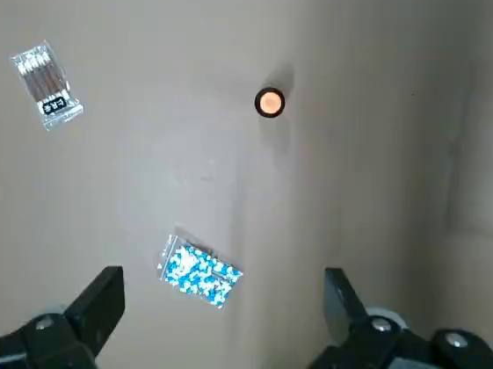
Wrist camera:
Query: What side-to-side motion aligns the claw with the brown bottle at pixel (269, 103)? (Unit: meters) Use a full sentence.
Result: The lateral shift required before the jaws line up with the brown bottle at pixel (269, 103) is 0.038 m to the right.
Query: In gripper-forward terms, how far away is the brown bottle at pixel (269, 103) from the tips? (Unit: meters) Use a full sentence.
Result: The brown bottle at pixel (269, 103) lies ahead of the gripper tips, along the gripper axis, by 0.333 m.
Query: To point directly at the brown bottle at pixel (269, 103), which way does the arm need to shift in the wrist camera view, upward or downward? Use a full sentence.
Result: As shown by the wrist cam, the gripper reaches the brown bottle at pixel (269, 103) in aim by moving up.
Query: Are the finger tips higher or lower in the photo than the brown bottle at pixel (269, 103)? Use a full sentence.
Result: In the photo, the finger tips appear lower than the brown bottle at pixel (269, 103).
